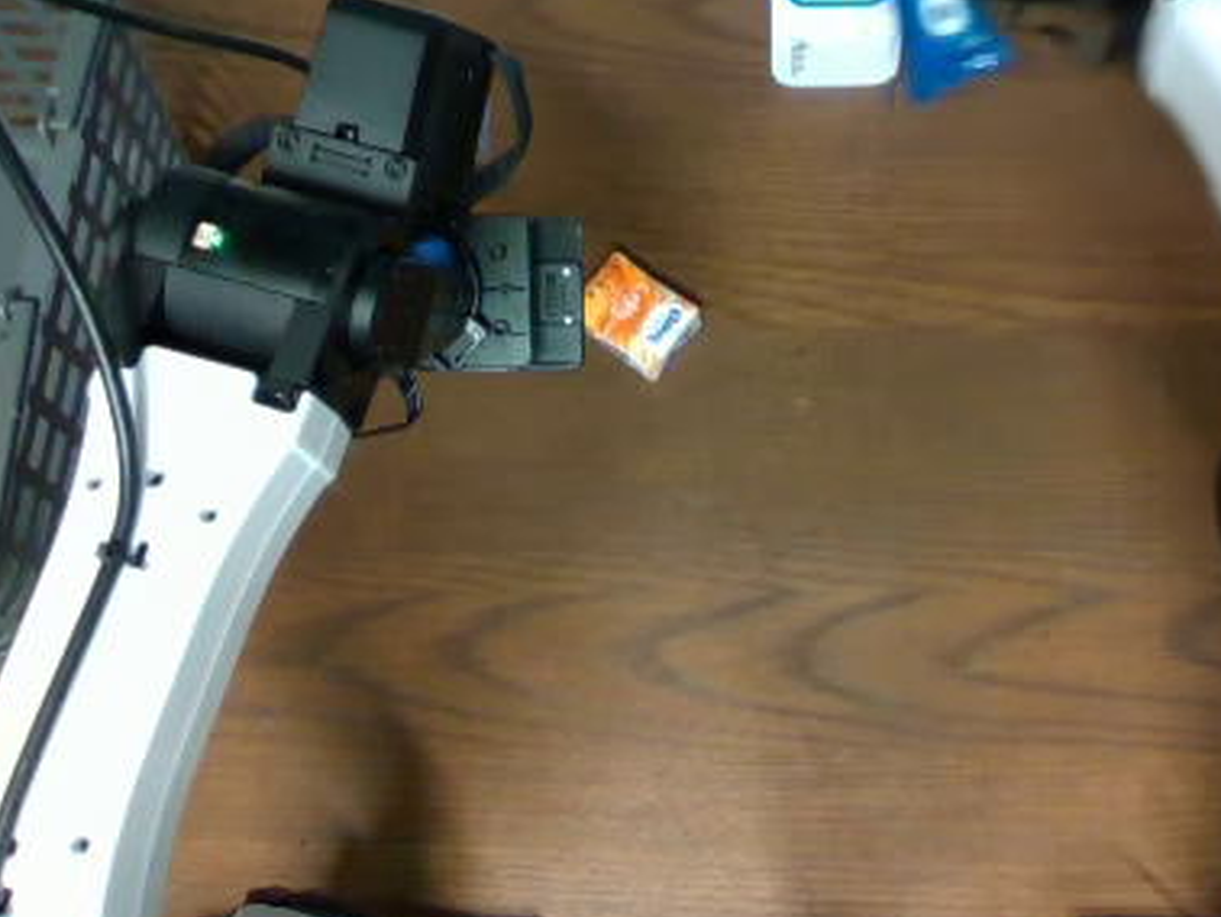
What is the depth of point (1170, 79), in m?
0.635
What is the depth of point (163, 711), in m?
0.404
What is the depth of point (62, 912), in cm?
38.2
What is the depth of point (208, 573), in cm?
41.1
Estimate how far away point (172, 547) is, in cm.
40.9
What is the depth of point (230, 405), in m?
0.418
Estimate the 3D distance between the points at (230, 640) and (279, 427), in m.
0.068
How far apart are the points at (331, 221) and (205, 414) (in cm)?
6.9
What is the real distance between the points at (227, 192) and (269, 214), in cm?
1.8
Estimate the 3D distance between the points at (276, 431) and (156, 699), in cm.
7.9
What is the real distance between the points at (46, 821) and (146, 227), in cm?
16.9
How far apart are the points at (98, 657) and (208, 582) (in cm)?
3.4
